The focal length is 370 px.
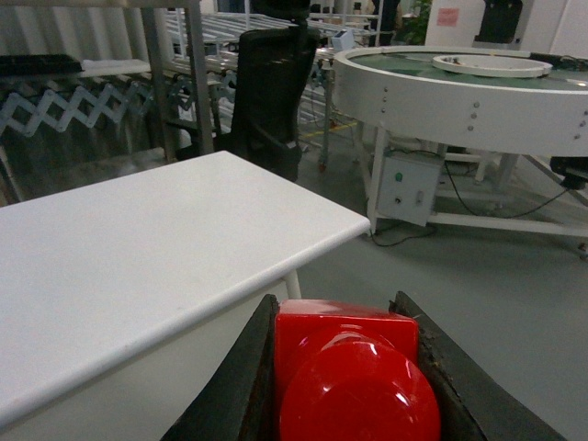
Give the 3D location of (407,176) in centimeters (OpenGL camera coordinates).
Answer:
(51.6, 25.3, -175.7)

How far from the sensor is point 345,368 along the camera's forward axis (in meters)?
0.064

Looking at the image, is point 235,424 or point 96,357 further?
point 96,357

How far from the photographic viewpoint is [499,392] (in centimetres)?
6.7

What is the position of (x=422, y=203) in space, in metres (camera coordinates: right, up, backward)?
(0.596, 0.128, -1.787)

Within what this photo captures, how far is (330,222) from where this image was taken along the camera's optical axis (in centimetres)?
66.4

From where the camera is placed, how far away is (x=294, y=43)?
4.671 feet

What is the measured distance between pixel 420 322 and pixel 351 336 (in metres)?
0.020

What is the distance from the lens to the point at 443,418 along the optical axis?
73 mm

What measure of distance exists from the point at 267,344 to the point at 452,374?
1.49 inches

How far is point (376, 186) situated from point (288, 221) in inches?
49.75

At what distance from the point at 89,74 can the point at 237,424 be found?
2.026 metres

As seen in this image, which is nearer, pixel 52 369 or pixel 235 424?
pixel 235 424

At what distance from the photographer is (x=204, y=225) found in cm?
65.3

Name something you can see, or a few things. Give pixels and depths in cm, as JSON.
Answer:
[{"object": "shelf uprights", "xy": [197, 74], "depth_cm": 119.2}, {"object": "red block", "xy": [355, 367], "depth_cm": 6.4}]

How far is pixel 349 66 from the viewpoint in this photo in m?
1.807

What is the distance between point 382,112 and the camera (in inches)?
65.59

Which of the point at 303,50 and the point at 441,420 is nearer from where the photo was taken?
the point at 441,420
